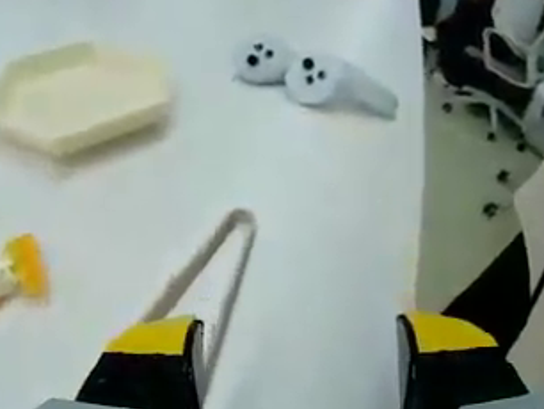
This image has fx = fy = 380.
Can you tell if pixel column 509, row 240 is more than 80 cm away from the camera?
yes
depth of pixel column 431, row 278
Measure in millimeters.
Estimated at 1227 mm.
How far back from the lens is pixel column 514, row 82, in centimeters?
169.2 cm.
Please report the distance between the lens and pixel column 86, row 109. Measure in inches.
Somewhere near 13.5 in.
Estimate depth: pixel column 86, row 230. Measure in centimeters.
Looks like 24.6 cm.
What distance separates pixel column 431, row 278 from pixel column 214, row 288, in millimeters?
Around 1175 mm, point to point.
